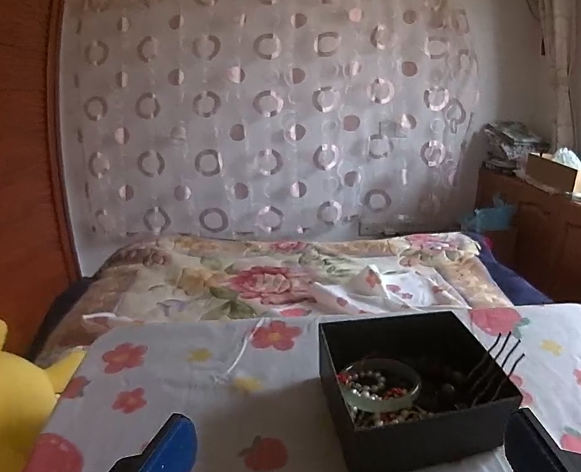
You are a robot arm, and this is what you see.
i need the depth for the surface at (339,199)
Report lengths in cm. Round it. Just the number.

219

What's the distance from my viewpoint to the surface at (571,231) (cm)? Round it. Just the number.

140

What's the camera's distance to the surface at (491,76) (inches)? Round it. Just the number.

79

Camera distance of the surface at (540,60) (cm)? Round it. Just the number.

187

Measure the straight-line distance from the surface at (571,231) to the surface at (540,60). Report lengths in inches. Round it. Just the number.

49

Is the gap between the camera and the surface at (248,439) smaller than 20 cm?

no

